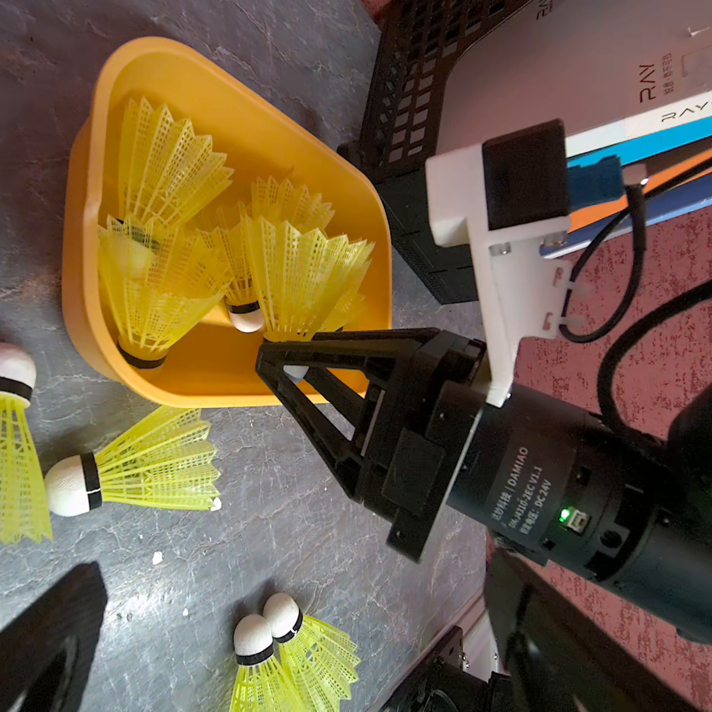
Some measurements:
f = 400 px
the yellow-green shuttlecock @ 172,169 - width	6 cm.
